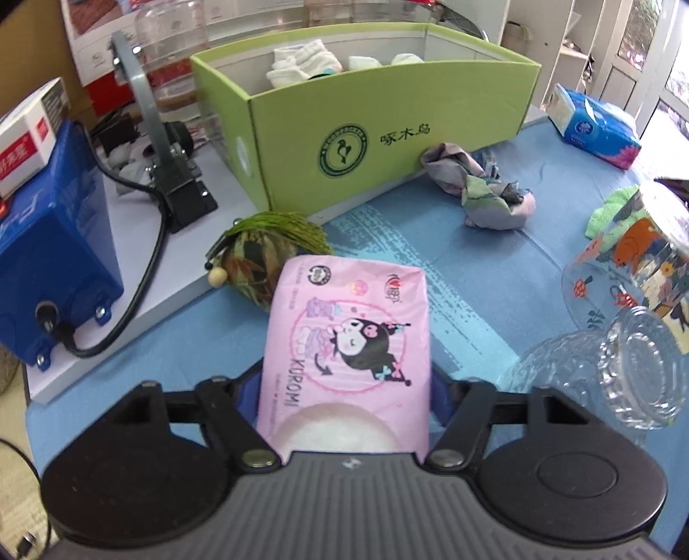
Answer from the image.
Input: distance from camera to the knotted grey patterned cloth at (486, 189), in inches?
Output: 7.4 in, roughly.
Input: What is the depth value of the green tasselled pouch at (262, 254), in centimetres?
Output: The depth is 15.0 cm.
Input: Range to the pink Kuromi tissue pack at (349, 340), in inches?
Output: 4.9 in from the camera.
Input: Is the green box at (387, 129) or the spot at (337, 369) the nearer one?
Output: The spot at (337, 369), it seems.
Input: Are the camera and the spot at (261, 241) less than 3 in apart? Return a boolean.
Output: False
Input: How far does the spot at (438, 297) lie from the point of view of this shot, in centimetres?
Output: About 18.9 cm from the camera.
